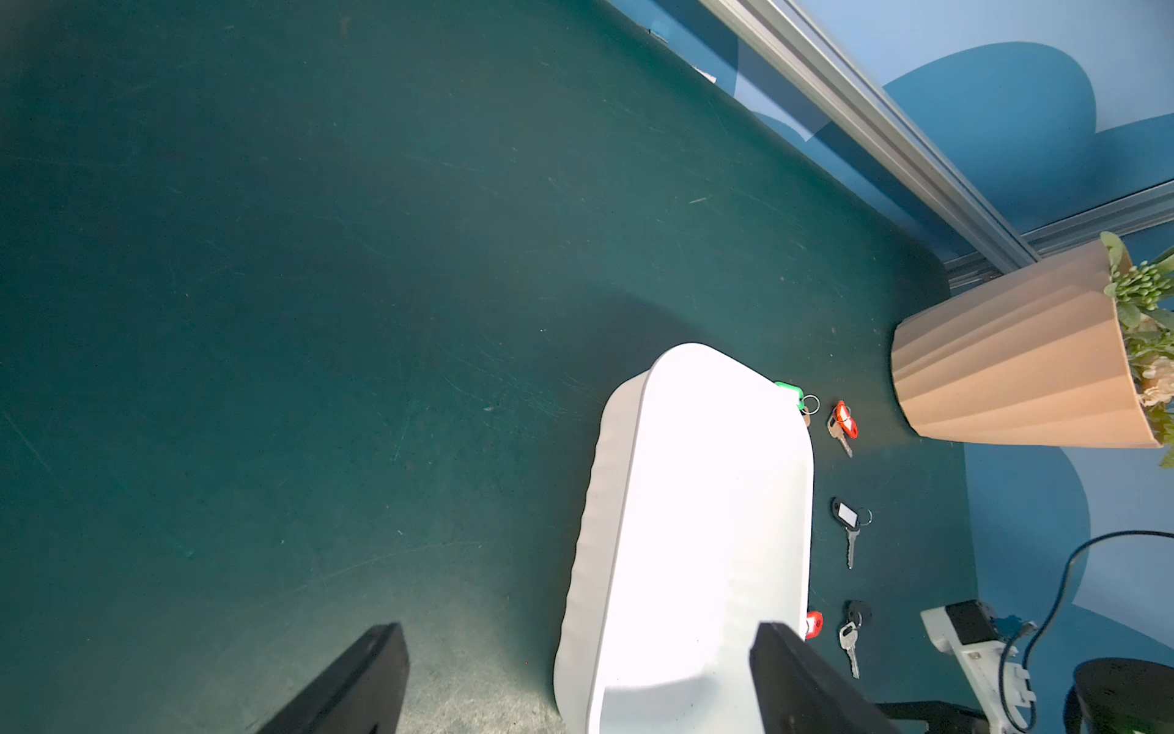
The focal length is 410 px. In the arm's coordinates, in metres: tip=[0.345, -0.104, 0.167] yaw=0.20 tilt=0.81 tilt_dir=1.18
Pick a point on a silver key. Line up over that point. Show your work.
Silver key: at (850, 628)
Where the gripper would land: (438, 529)
Error right in the image ≈ 0.392 m
Error up in the image ≈ -0.114 m
Image right, in the arm's axes = (cos(yaw), sin(yaw)) = (cos(0.20), sin(0.20)) = (0.980, 0.199)
Image up, in the arm's axes = (-sin(yaw), cos(yaw)) = (-0.199, 0.980)
Move = error right · image right + error up · image up = 0.392 · (0.980, 0.199) + (-0.114) · (-0.199, 0.980) = (0.407, -0.034) m
Target = tip + move = (0.345, -0.104) + (0.407, -0.034) = (0.752, -0.138) m
Distance to move = √(0.407² + (-0.034)²) = 0.408 m
Already lined up (within 0.02 m)? 0.408 ≥ 0.02, so no
